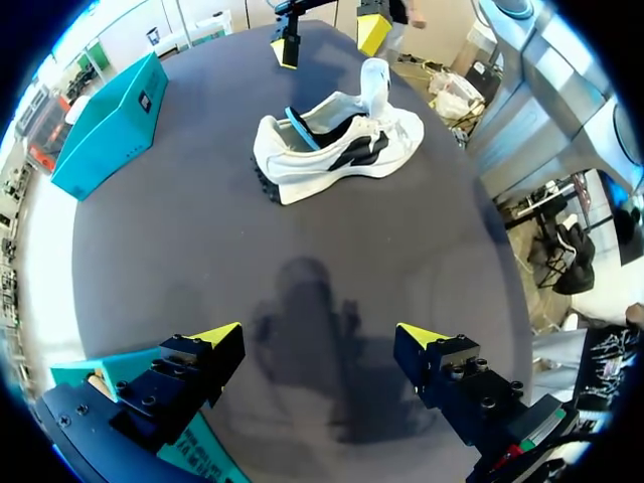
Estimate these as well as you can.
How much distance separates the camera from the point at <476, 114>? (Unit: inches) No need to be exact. Around 53 in.
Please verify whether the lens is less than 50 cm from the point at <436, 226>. yep
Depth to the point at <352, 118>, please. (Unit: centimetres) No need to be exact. The camera is 26 cm from the point at <352, 118>.
